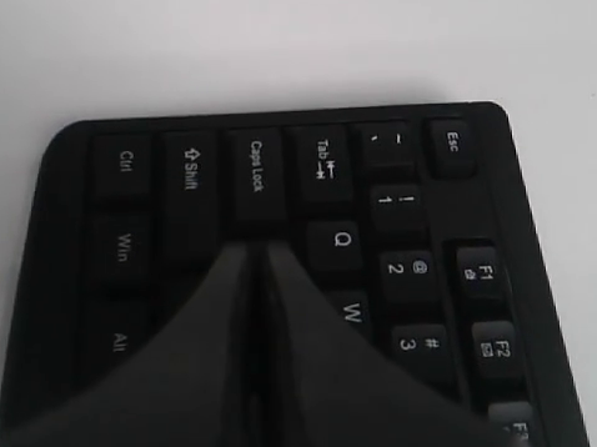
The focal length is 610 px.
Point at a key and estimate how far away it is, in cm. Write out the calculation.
Position in the image: (257, 174)
Edge pixels: (254, 130), (261, 224)
Span in the image = √((261 - 254)² + (224 - 130)²) = 94 px
Physical span ≈ 2.8 cm
Depth = focal length · physical span / span in the image = 610 · 2.8 / 94 = 18.2 cm
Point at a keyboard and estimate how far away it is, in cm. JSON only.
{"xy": [400, 205], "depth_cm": 17.1}
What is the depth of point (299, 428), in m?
0.057
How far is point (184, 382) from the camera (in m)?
0.067
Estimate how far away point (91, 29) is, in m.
0.213
